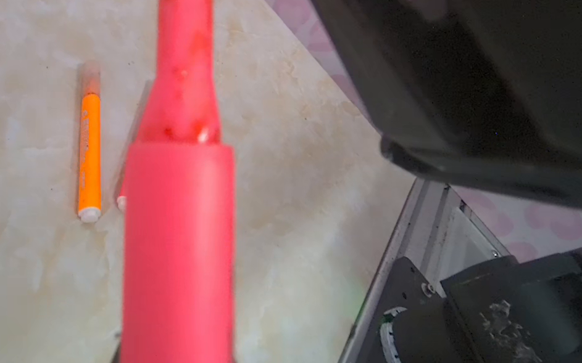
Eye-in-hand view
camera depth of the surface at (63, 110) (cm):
29
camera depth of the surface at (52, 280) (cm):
24
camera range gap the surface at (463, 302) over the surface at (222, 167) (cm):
30
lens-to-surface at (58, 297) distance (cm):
24
